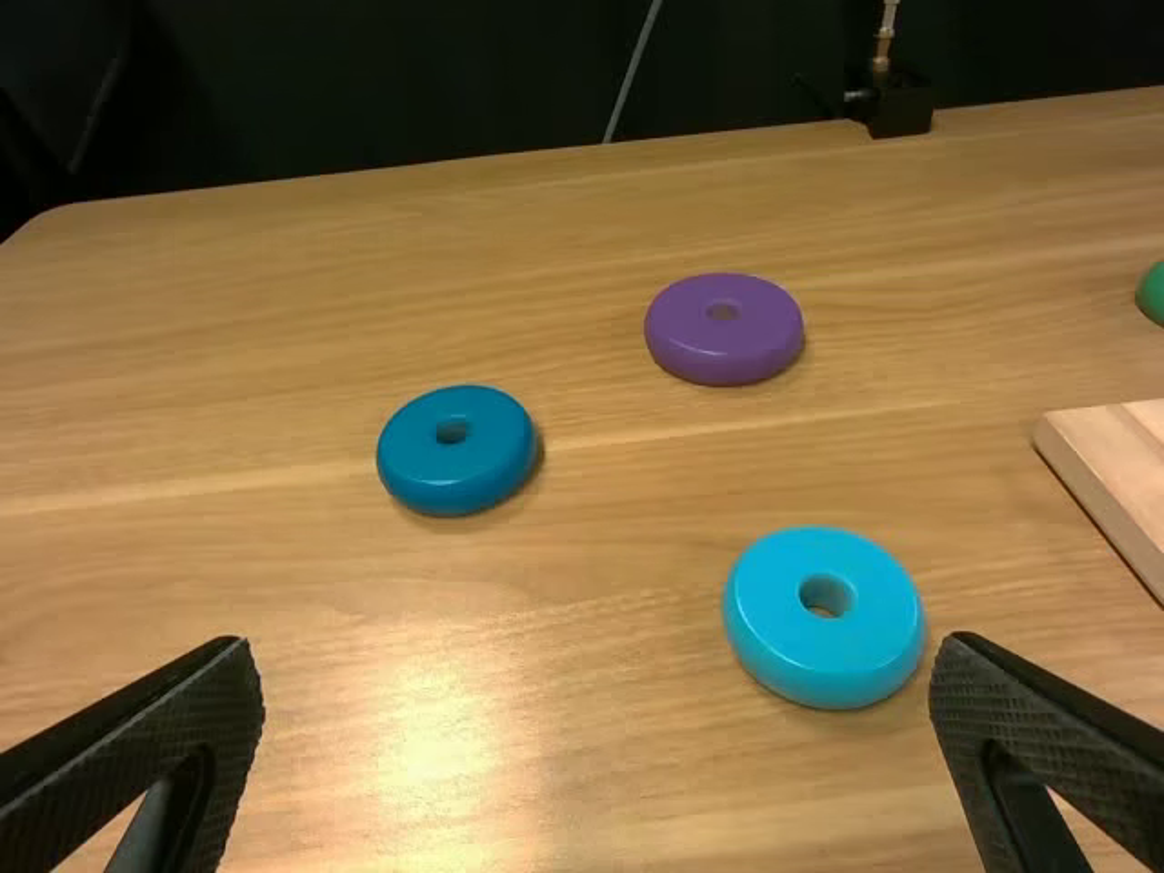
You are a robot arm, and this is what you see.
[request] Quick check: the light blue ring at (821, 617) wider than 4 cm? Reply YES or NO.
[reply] YES
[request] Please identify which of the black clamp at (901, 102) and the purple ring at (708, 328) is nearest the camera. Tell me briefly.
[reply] It's the purple ring.
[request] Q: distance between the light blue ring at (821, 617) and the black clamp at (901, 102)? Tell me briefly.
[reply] Estimated: 46.2 cm.
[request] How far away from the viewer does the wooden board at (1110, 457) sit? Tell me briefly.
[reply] Approximately 25.6 cm.
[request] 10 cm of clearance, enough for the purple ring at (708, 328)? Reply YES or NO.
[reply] YES
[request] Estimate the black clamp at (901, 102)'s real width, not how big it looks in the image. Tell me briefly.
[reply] 6.3 cm
